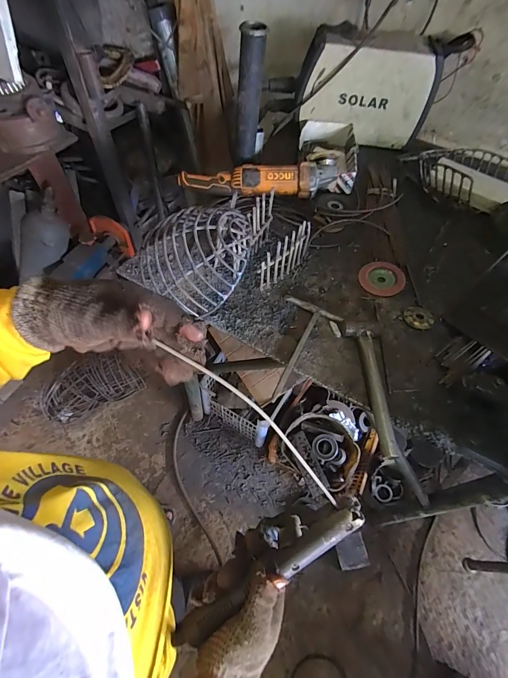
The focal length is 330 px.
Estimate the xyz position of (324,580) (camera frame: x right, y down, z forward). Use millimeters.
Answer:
(246, 841, 1143)

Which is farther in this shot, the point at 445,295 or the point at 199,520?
the point at 199,520

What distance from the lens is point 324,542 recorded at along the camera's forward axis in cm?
34.8

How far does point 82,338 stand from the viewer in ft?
0.927

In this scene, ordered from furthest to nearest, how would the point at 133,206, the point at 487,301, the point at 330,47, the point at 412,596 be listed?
the point at 133,206
the point at 412,596
the point at 330,47
the point at 487,301

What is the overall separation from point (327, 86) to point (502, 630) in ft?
5.609

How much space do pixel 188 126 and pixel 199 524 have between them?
1484mm

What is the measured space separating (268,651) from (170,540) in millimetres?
160

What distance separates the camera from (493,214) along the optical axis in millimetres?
729

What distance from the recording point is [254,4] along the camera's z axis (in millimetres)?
1003

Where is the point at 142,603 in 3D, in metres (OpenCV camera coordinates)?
(-0.105, 0.250, 0.310)

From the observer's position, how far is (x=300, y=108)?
2.866ft

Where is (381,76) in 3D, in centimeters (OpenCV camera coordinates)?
(31.3, -64.2, 80.1)

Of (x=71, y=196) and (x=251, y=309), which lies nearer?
(x=251, y=309)

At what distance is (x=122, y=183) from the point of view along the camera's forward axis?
1.290 meters

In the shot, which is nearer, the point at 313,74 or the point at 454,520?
the point at 313,74

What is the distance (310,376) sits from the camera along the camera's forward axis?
0.561m

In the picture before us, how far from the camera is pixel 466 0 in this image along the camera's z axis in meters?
0.777

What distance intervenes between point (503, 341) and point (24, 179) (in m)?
1.654

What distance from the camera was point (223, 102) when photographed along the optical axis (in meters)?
1.198

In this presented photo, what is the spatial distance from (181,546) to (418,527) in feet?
2.819

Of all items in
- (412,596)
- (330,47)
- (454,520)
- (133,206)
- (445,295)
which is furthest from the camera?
(133,206)

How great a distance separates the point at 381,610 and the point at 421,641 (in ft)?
0.438
